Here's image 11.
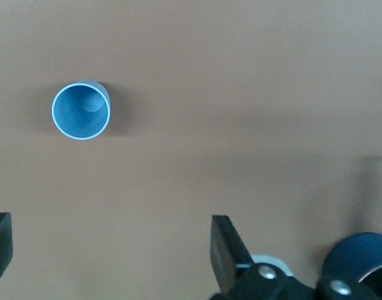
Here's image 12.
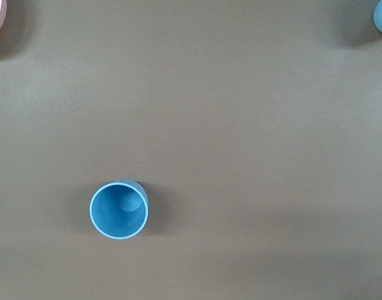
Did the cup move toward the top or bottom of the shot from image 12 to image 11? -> top
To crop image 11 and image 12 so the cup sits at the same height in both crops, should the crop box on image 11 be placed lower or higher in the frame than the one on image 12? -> higher
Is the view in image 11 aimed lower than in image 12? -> yes
